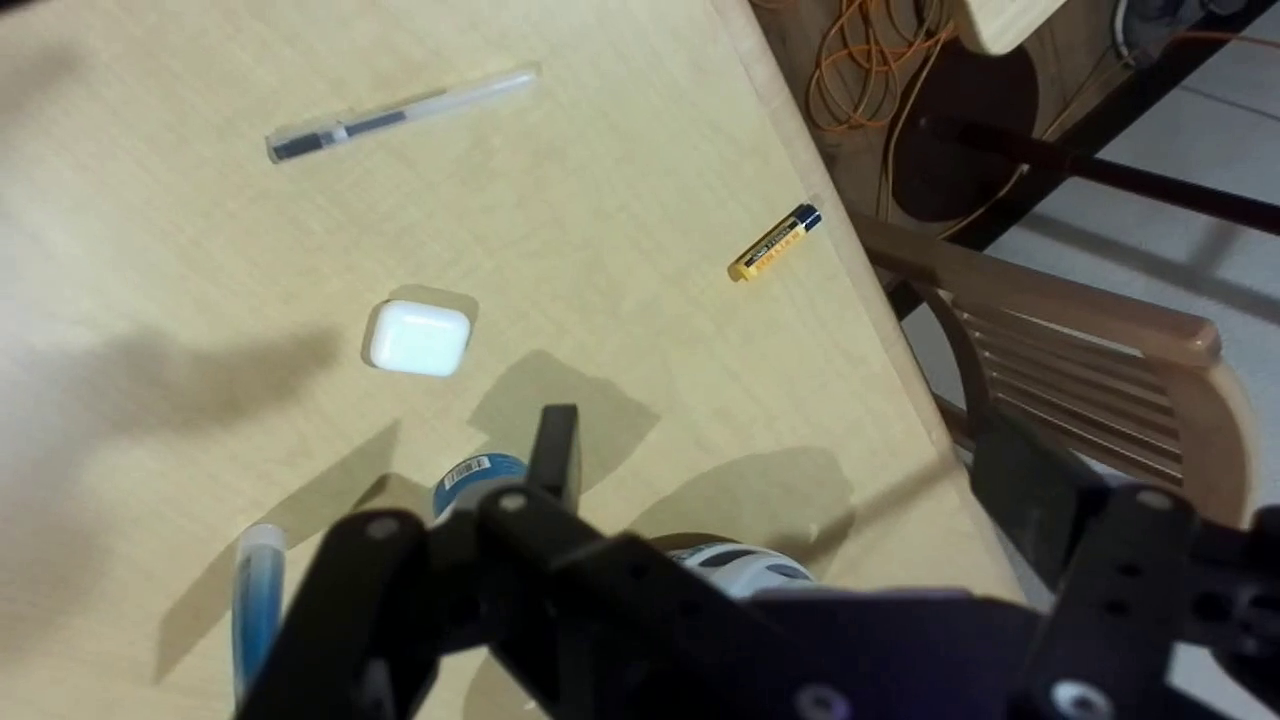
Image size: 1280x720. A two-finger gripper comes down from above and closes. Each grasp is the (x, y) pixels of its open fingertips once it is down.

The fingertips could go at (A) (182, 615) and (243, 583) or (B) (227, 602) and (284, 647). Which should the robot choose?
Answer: B

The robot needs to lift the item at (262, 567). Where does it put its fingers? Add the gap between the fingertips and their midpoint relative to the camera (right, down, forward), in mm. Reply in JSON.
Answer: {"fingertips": [[211, 610], [292, 640]], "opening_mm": 49, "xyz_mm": [-217, 147, 407]}

